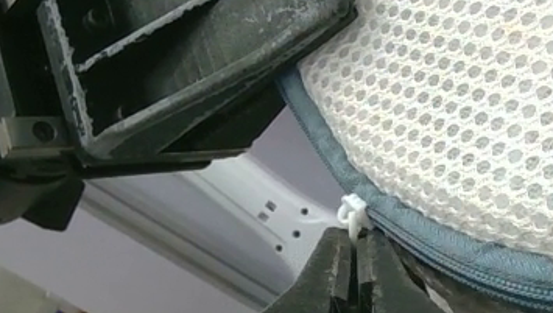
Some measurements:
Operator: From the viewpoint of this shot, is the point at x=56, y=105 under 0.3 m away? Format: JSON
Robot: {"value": true}
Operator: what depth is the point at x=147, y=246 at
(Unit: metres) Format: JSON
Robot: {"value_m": 0.831}
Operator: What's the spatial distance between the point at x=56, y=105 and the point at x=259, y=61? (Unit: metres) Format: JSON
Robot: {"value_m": 0.073}
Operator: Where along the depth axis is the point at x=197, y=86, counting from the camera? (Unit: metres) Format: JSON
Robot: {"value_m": 0.162}
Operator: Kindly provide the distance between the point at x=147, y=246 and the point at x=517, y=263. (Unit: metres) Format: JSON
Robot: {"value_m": 0.740}
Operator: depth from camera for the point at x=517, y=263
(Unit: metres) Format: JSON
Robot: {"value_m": 0.123}
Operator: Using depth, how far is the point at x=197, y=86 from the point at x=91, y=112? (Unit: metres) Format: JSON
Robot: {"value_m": 0.035}
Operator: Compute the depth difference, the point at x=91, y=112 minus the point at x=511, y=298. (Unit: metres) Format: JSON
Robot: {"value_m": 0.057}
